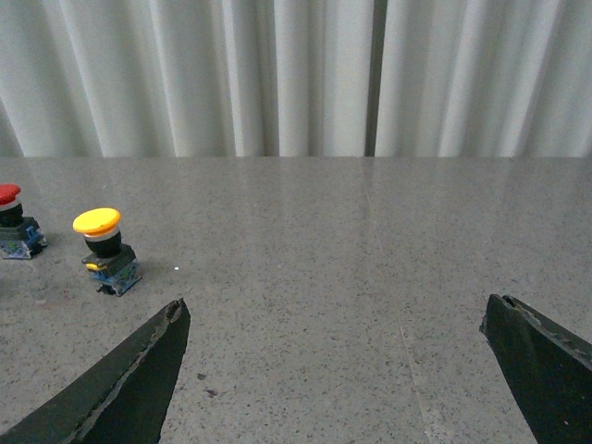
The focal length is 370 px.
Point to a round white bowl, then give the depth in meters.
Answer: Round white bowl not found
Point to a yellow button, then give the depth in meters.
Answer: (105, 250), 0.326 meters
